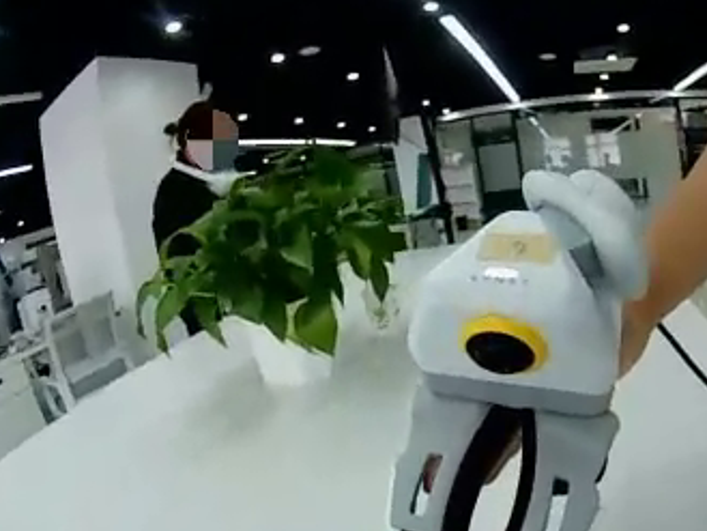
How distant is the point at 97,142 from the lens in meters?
2.830

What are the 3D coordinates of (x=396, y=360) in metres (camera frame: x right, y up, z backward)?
(0.064, -0.141, -0.667)

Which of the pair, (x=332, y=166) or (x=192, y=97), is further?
(x=192, y=97)

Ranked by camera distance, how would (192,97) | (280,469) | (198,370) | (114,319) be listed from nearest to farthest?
1. (280,469)
2. (198,370)
3. (114,319)
4. (192,97)

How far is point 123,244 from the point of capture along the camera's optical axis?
290.8 cm

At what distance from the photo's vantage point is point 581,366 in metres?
0.130

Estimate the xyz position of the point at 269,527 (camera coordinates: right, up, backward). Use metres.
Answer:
(-0.080, -0.219, -0.340)

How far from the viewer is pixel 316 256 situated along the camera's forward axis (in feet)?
1.858

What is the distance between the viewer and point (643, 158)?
4.846 meters

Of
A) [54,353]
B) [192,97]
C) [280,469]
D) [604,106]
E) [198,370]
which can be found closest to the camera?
[280,469]

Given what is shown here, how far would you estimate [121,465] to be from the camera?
1.697 feet

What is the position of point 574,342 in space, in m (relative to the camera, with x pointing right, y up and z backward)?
(0.068, -0.022, -0.126)

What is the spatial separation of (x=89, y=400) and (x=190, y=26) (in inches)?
129.62

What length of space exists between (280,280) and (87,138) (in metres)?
3.166

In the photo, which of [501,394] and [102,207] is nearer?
[501,394]

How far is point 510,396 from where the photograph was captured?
0.507 feet

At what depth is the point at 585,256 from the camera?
0.438ft

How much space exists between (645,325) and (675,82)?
248.14 inches

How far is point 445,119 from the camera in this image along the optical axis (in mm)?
5700

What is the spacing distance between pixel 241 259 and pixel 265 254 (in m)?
0.034

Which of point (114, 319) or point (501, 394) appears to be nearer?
point (501, 394)

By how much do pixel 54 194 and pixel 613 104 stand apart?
6.104 m

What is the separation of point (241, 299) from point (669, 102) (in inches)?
241.38
